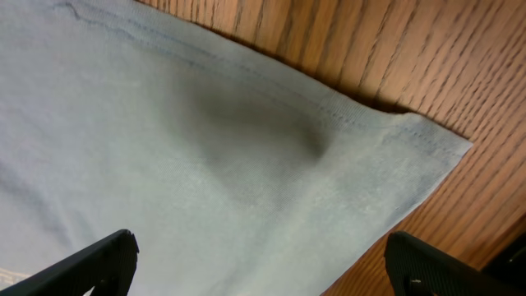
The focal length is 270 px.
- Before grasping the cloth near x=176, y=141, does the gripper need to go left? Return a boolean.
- true
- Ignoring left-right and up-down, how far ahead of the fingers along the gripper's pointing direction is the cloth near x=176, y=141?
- 6.4cm
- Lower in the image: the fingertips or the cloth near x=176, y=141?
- the fingertips
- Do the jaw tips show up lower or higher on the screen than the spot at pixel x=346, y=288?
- higher
